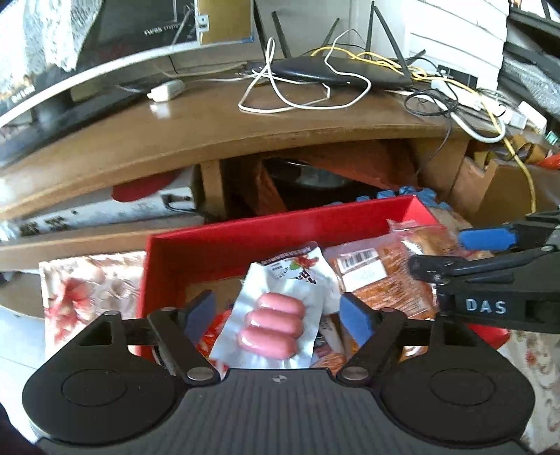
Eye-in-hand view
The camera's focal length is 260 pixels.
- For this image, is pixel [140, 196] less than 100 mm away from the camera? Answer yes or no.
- no
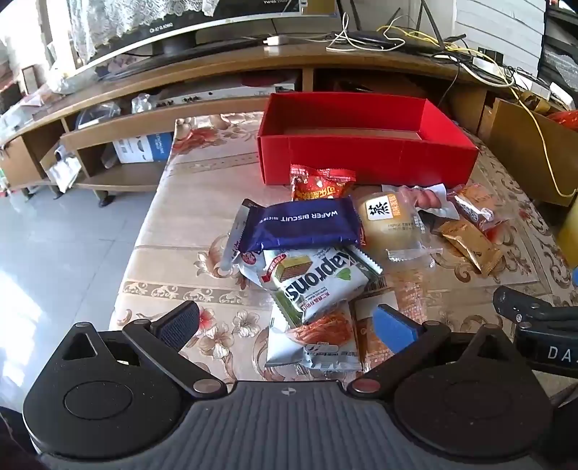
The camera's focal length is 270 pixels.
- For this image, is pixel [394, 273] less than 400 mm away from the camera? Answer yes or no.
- yes
